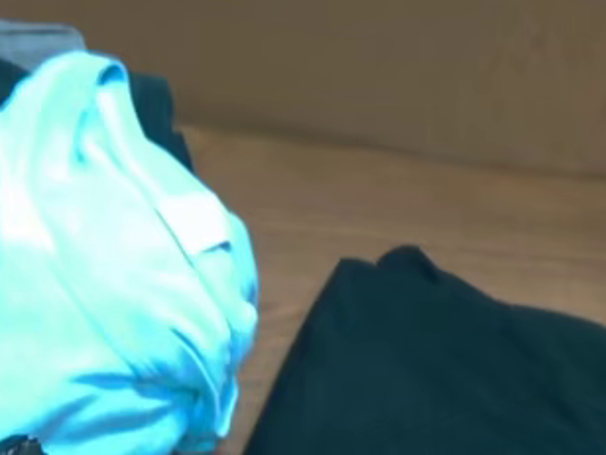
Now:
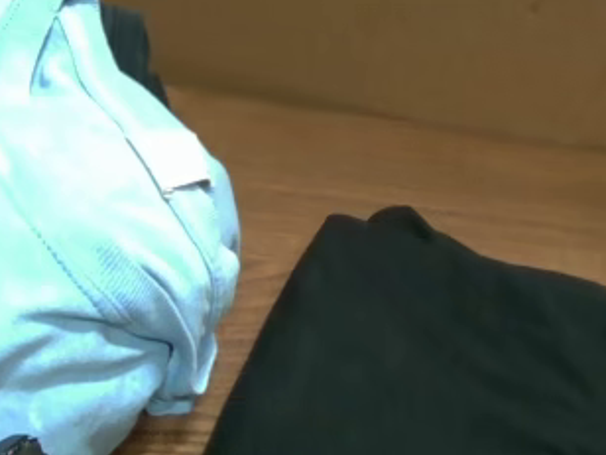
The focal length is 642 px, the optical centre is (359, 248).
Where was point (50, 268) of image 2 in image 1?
[90, 335]
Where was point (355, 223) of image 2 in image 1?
[365, 267]
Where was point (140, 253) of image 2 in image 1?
[168, 315]
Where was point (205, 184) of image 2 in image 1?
[226, 245]
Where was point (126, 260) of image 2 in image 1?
[156, 323]
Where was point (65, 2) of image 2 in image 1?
[99, 84]
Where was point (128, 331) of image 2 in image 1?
[158, 385]
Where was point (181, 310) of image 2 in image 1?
[205, 363]
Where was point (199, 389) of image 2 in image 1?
[222, 431]
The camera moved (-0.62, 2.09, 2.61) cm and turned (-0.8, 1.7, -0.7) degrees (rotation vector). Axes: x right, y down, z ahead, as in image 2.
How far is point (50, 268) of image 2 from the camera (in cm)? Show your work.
In image 1: (90, 335)
Lens distortion: small
Corrected for the turn = (90, 335) rotated by (0.8, -1.7, 0.7) degrees = (67, 324)
Disparity in y = 324 - 268 = 56 px
Pixels from centre = 324 - 248 = 76 px
Depth = (focal length * move down - pixels from centre * move ahead) / disparity = (642 * 2.09 - 76 * 2.61) / 56 = (1341.78 - 198.36) / 56 = 1143.42 / 56 = 20.4 cm
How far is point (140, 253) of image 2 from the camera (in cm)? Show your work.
In image 1: (168, 315)
Lens distortion: small
Corrected for the turn = (168, 315) rotated by (0.8, -1.7, 0.7) degrees = (147, 304)
Disparity in y = 304 - 253 = 51 px
Pixels from centre = 304 - 248 = 56 px
Depth = (focal length * move down - pixels from centre * move ahead) / disparity = (642 * 2.09 - 56 * 2.61) / 51 = (1341.78 - 146.16) / 51 = 1195.62 / 51 = 23.4 cm
